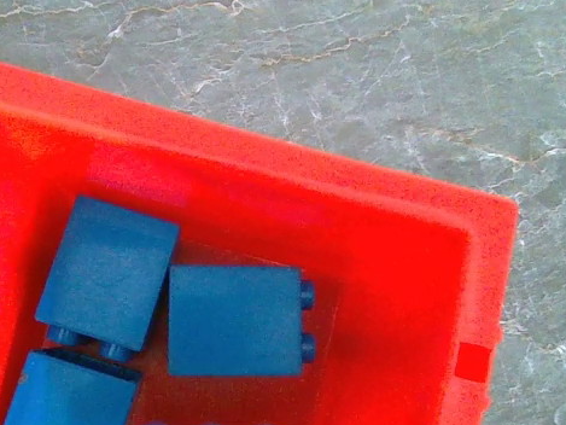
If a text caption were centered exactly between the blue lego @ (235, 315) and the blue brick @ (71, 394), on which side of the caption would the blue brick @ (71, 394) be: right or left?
left
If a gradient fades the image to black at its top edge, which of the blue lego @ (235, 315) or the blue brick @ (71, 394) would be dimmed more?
the blue lego
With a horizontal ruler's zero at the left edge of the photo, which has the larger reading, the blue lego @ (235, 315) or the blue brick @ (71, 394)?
the blue lego
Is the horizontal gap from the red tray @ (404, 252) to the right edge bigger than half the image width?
no
